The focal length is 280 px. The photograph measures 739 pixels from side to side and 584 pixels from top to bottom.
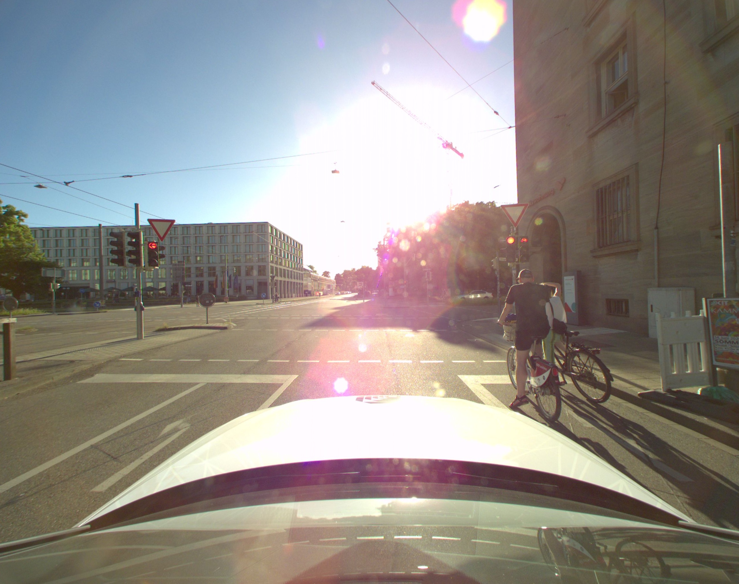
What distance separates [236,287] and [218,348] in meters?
76.9

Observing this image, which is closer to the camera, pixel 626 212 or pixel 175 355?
pixel 175 355

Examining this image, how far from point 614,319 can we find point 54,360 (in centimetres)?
1510

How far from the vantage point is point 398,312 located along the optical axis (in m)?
20.3

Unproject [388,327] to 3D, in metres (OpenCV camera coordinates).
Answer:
(0.59, 1.60, 12.05)

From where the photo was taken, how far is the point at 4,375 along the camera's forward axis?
5.16m

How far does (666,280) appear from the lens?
714cm

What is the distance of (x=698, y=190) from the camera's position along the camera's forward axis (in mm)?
6379

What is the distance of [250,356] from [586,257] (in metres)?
11.4

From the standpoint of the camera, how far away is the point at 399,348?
25.6 feet

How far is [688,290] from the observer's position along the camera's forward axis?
21.5ft

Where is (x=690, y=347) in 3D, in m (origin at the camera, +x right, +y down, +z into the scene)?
(4.21, 0.75, 3.69)

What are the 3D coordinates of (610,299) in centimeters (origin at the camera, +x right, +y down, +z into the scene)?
(768, 29, 900)

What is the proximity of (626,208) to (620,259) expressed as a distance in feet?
4.92

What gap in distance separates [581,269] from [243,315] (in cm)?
1864

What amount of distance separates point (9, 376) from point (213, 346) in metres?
3.58

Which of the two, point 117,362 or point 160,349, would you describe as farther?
point 160,349

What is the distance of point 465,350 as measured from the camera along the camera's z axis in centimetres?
746

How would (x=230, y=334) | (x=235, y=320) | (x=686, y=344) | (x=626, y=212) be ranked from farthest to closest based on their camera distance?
1. (x=235, y=320)
2. (x=230, y=334)
3. (x=626, y=212)
4. (x=686, y=344)

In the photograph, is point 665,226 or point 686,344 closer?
point 686,344

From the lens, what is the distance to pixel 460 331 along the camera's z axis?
10786 mm

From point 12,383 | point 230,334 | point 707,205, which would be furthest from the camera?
point 230,334

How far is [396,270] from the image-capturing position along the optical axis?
50402mm
